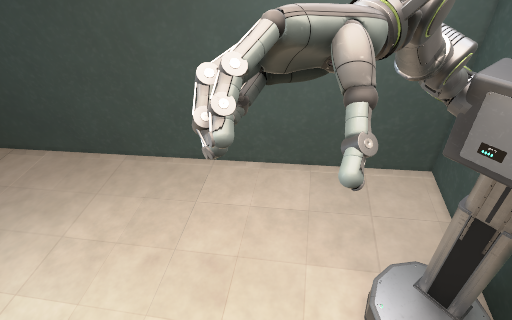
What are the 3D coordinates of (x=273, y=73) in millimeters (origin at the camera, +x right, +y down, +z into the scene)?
(17, -83, 287)

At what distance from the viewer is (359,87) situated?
0.235 m

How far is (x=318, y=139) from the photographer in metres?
2.763

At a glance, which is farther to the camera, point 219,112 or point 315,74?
point 315,74

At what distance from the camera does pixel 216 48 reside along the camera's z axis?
7.825 ft

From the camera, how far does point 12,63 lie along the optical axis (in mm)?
2814

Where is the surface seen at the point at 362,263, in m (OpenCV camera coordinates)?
(0.748, 0.727, 2.106)

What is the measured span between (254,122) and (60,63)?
1.841 meters

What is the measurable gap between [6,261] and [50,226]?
1.224 ft

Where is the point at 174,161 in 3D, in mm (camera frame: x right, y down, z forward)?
(-863, 16, 3172)

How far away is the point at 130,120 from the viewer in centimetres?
300.5

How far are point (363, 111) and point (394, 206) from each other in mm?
2527

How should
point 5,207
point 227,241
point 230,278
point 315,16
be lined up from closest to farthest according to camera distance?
1. point 315,16
2. point 230,278
3. point 227,241
4. point 5,207

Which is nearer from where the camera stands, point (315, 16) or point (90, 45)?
point (315, 16)

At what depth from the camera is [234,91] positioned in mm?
200

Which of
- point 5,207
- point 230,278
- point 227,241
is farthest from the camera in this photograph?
point 5,207

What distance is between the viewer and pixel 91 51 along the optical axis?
259.3 centimetres

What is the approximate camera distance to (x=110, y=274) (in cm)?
218.2

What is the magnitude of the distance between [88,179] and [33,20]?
1475 millimetres

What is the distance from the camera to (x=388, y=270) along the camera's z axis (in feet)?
5.830

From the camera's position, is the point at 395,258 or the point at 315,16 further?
the point at 395,258

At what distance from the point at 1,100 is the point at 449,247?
409.4cm

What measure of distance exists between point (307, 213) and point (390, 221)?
648mm
